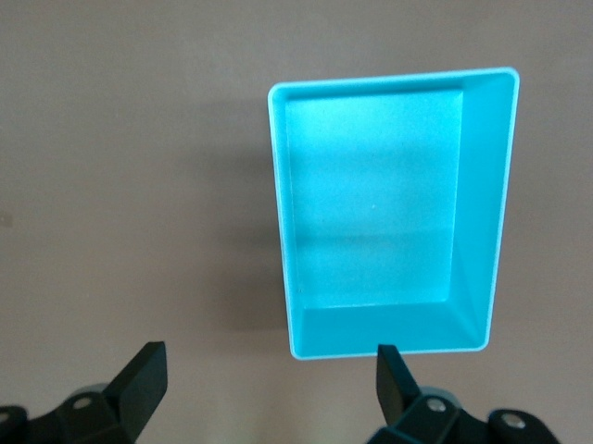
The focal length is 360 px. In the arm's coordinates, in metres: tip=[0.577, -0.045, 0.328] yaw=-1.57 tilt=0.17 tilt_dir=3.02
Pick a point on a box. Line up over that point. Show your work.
Box: at (482, 203)
Where the gripper would land: (292, 201)
Gap right in the picture ≈ 0.223 m
Gap up in the picture ≈ 0.008 m
Picture right, in the arm's axes = (cos(yaw), sin(yaw)) = (cos(-1.57), sin(-1.57)) = (0.001, -1.000)
Picture up, in the arm's axes = (-sin(yaw), cos(yaw)) = (1.000, 0.001)
Move = gap right × picture right + gap up × picture up = 0.223 × (0.001, -1.000) + 0.008 × (1.000, 0.001) = (0.008, -0.223) m
Goal = tip + move = (0.577, -0.045) + (0.008, -0.223) = (0.585, -0.268) m
Length of the move = √(0.008² + (-0.223)²) = 0.223 m
Lined up before moving (within 0.02 m)? 0.223 ≥ 0.02, so no
